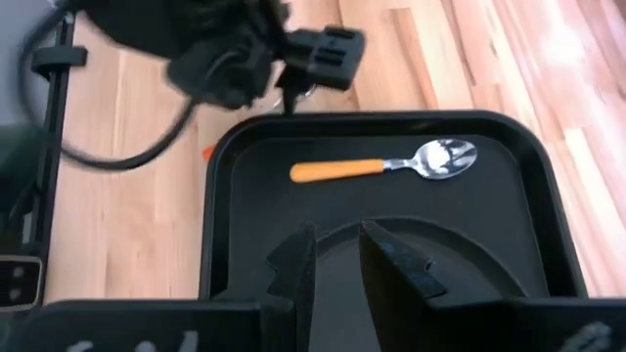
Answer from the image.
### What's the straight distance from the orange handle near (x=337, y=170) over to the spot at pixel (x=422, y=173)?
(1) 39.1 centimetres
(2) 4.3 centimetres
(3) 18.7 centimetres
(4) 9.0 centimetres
(4) 9.0 centimetres

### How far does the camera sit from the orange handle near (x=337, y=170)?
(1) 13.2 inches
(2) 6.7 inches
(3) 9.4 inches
(1) 13.2 inches

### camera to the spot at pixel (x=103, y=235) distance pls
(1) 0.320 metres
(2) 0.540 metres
(1) 0.320 metres

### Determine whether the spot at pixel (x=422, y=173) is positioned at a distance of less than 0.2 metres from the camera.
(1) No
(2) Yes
(1) No

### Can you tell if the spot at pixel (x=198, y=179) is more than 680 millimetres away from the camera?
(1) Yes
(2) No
(2) No

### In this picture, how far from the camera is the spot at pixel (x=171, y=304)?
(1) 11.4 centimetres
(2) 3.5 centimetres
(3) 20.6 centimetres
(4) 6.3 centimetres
(2) 3.5 centimetres

